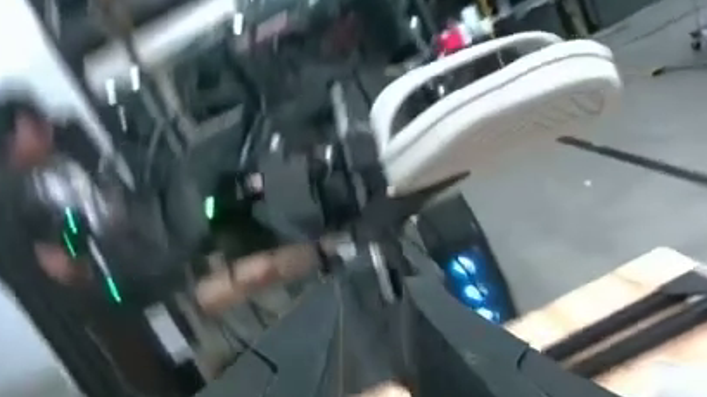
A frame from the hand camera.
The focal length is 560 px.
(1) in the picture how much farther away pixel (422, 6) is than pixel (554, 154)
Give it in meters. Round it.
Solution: 0.9 m, approximately.
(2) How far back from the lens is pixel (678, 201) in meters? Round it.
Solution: 2.6 m, roughly.
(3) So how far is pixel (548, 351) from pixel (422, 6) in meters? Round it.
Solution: Just about 4.3 m.
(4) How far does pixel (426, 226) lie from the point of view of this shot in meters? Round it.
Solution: 2.3 m or so.
